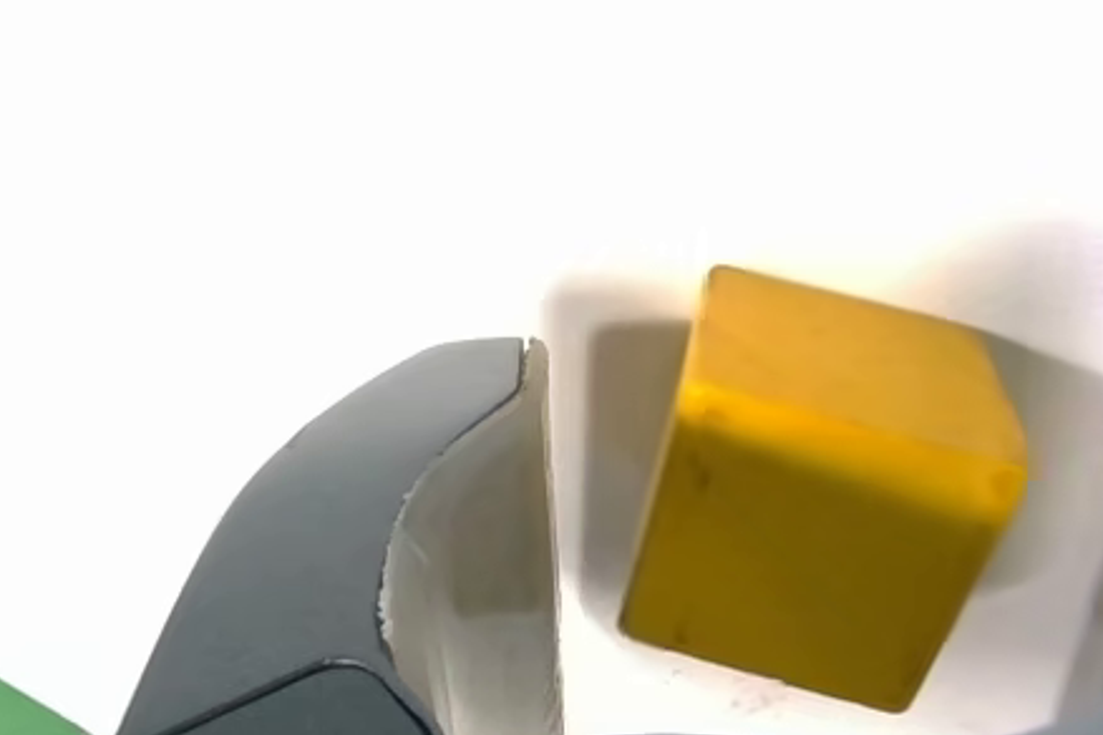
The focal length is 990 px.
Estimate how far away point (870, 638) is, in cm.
12.0
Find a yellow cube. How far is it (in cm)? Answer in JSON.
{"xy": [819, 494], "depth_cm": 11.3}
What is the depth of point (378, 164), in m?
0.149
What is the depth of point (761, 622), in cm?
12.3
